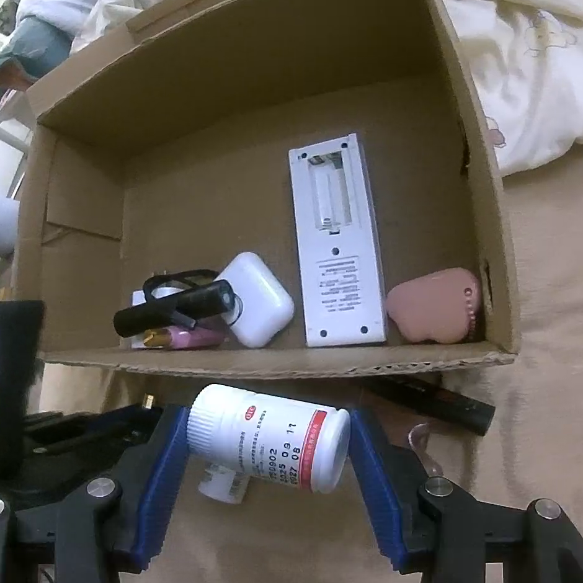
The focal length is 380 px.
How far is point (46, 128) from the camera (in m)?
0.232
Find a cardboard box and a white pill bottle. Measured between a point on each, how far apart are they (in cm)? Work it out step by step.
Cardboard box: at (169, 127), depth ≈ 26.7 cm
White pill bottle: at (286, 441), depth ≈ 10.1 cm
Offset across the image ≈ 20.3 cm
Depth offset = 26.7 − 10.1 = 16.6 cm
Distance = √(offset across the image² + depth offset²) = √(20.3² + 16.6²) = 26.2 cm
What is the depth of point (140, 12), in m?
0.290
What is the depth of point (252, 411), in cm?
11.0
